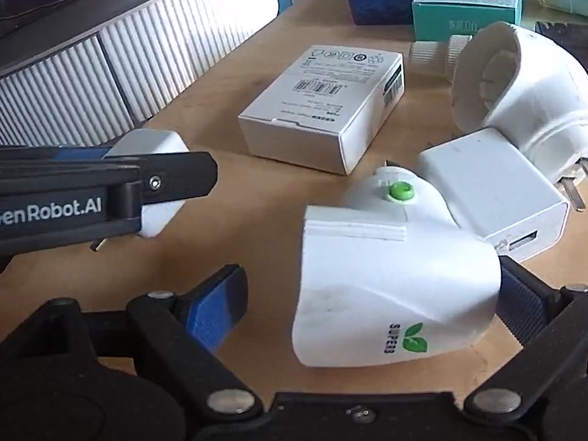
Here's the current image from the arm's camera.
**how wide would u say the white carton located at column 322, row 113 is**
6.1 centimetres.

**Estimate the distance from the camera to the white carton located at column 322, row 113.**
20.1 centimetres.

